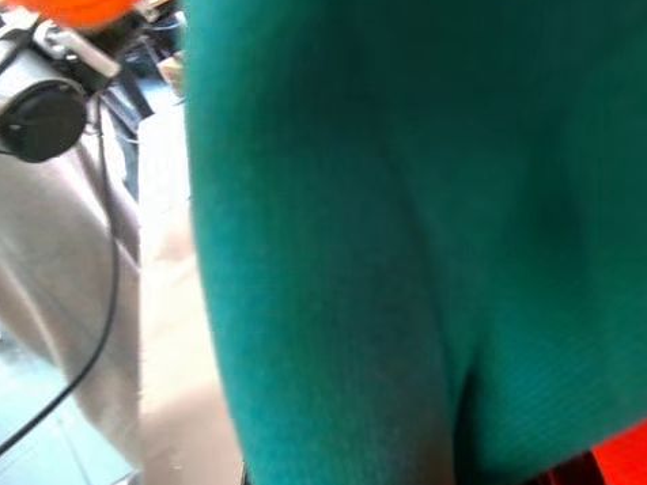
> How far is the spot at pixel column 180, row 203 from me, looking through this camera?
~49.2 centimetres
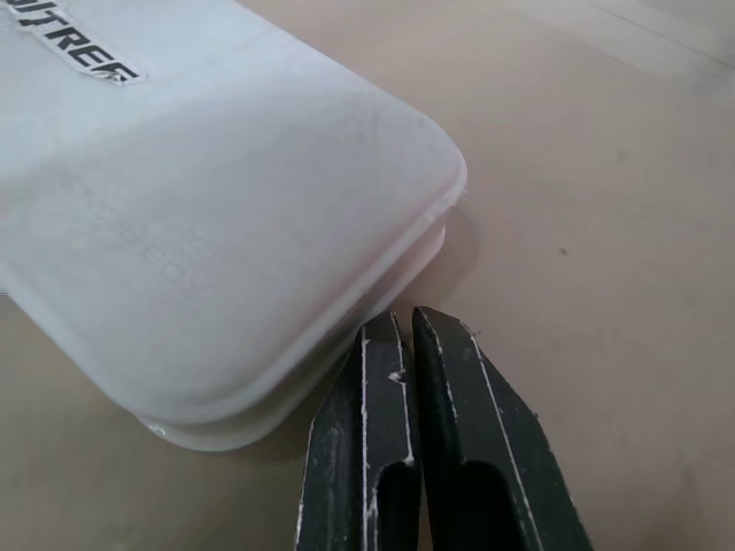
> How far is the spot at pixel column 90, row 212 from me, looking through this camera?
~8.7 centimetres
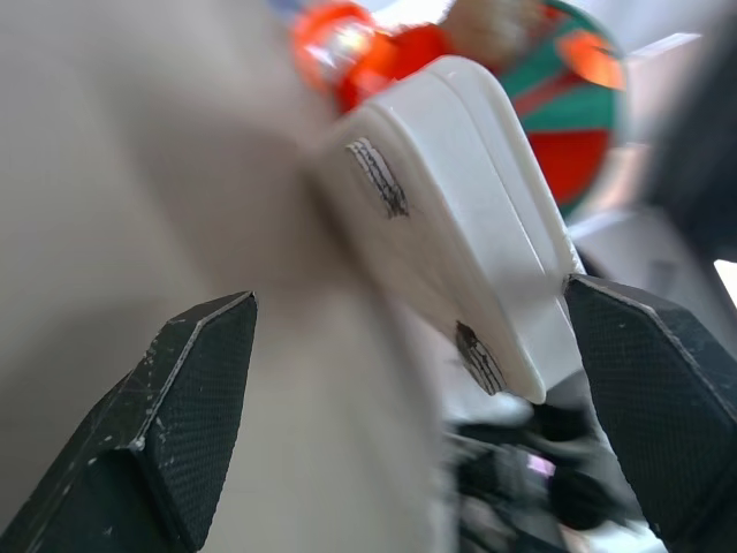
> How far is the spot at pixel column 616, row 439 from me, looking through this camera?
~7.9 centimetres
